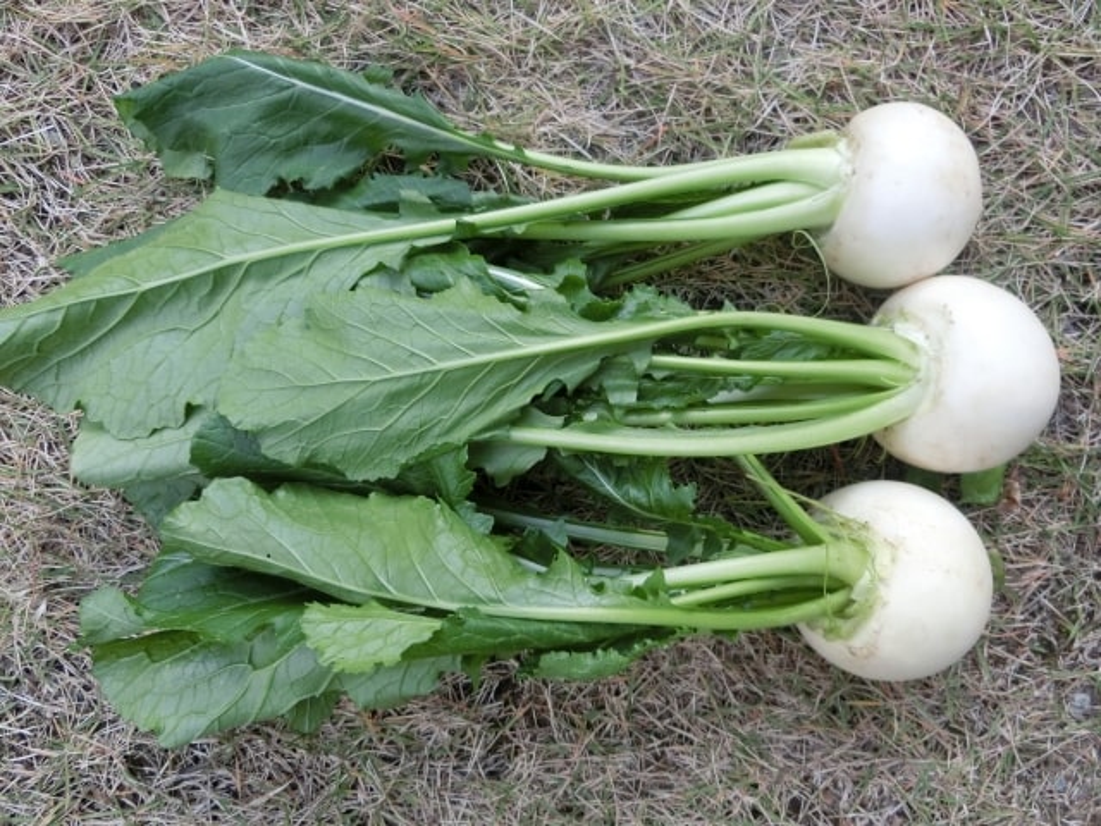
need width of the green stem located at column 718, row 436
A. 10 millimeters
B. 21 millimeters
A
Which one's longer overall, the green stem located at column 718, row 436 or the turnip located at column 508, row 594?
A. the green stem
B. the turnip
B
need width of the white turnip located at column 907, row 585
A. 79 millimeters
B. 37 millimeters
A
The turnip located at column 508, row 594 — depth?
A. 552 millimeters
B. 825 millimeters
A
